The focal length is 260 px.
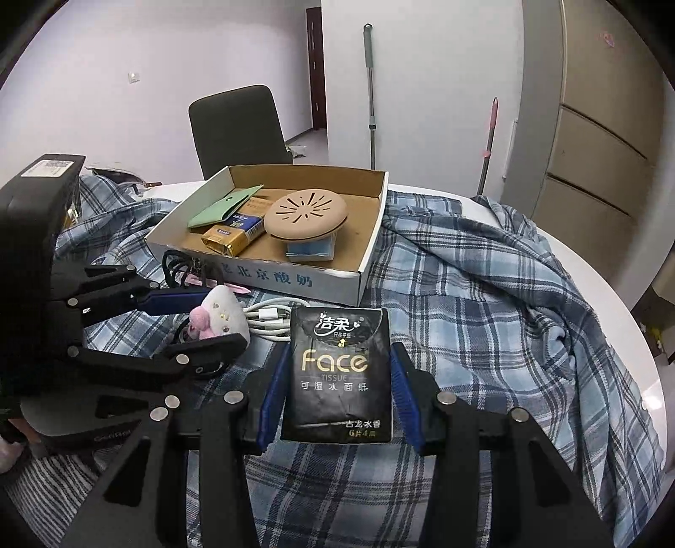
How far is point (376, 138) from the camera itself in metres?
1.167

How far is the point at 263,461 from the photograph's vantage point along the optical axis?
0.125 m

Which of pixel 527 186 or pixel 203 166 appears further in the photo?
pixel 203 166

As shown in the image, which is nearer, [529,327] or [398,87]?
[529,327]

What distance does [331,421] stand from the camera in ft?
0.323

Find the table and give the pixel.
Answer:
(590, 269)

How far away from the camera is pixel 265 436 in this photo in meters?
0.069

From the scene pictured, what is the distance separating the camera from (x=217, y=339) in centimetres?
13.9

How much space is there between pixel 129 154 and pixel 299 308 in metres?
1.942

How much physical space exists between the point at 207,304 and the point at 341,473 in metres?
0.138

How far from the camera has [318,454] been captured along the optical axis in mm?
129

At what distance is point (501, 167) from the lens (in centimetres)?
102.2

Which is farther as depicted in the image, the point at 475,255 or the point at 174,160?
the point at 174,160

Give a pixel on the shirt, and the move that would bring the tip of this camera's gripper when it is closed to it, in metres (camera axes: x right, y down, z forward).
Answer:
(485, 274), offset (0.133, -0.043, 0.076)

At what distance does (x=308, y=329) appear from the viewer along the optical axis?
0.118 m

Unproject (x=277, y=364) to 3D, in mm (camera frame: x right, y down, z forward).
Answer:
(-24, 34, 100)

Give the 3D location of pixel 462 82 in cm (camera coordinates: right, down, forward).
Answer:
(57.5, -90.9, 81.4)

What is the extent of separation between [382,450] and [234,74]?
9.524 ft

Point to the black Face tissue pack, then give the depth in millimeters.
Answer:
(341, 373), 107 millimeters

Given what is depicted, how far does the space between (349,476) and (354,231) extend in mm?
233
